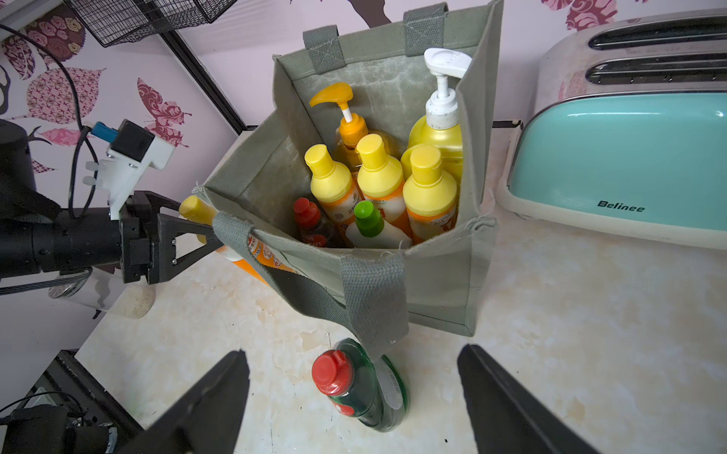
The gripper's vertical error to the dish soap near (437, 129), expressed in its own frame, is 46 mm up.
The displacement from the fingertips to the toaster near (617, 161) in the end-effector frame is 299 mm to the right, 12 mm up and 227 mm forward.
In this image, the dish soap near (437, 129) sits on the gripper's right.
